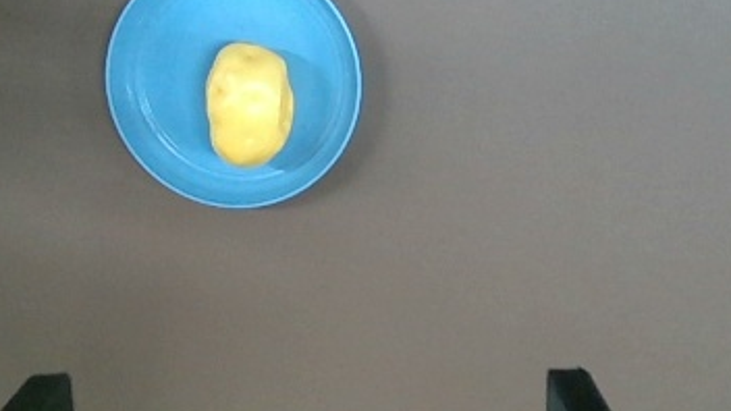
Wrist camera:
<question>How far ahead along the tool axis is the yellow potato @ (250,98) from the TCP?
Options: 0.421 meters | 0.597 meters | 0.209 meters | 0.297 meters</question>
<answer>0.421 meters</answer>
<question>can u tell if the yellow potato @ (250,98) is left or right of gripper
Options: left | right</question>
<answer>left</answer>
